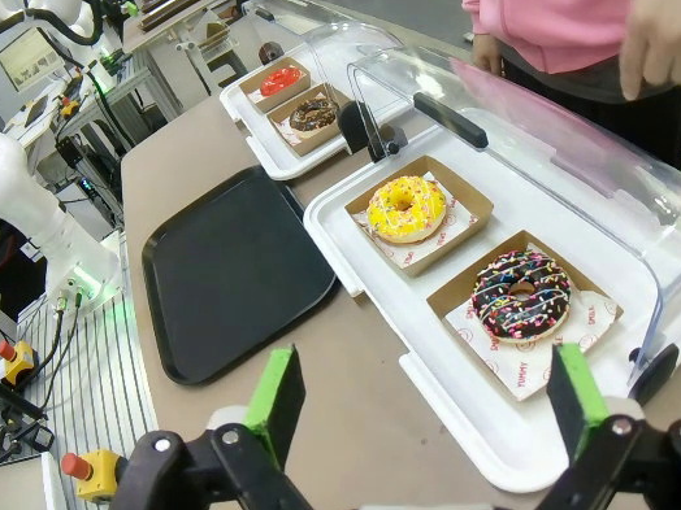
Input: Would the part of the cardboard holder at <480, 206> survive a crop that discards the left half of the image?
Output: Yes.
Input: Suppose the arm on whichever side of the frame is closer handles the black tray at <234, 269>. Is that the right-side arm?
Output: No.
Input: If the robot shifts sideways to the camera's left, does it go toward or away from the black tray at <234, 269>?
Output: Toward.
